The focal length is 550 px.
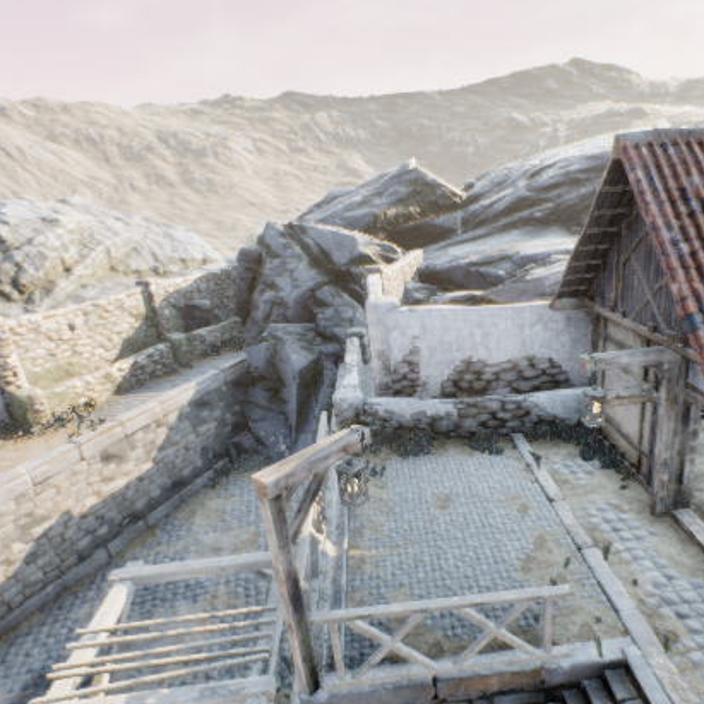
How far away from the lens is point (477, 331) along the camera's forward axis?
12352 millimetres

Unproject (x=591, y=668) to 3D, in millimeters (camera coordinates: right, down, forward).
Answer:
(2965, 3928, 6176)

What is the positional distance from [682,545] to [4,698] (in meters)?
13.3

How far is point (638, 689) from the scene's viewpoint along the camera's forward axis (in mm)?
5807

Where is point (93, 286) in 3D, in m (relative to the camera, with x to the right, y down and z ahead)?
(-10.79, -2.60, 24.88)

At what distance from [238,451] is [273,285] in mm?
6462

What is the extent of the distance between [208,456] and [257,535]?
4.67m

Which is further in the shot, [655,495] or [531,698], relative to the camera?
[655,495]

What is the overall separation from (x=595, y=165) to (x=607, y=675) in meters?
23.0

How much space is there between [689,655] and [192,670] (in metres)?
6.44

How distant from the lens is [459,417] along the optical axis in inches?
491

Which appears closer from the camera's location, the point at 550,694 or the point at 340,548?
the point at 550,694

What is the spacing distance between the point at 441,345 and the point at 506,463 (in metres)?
3.11

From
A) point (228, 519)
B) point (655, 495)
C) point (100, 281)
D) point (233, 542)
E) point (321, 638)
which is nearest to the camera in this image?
point (321, 638)

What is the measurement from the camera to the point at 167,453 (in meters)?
17.8

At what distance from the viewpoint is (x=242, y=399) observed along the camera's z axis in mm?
20744

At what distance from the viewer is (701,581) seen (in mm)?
7112

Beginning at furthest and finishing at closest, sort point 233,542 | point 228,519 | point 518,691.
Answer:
point 228,519
point 233,542
point 518,691

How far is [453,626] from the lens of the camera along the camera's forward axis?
7078 mm

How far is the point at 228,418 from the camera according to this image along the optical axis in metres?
20.4

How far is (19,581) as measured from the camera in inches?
537

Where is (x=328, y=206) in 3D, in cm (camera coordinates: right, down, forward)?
(-112, -763, 3049)

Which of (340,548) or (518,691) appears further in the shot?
(340,548)
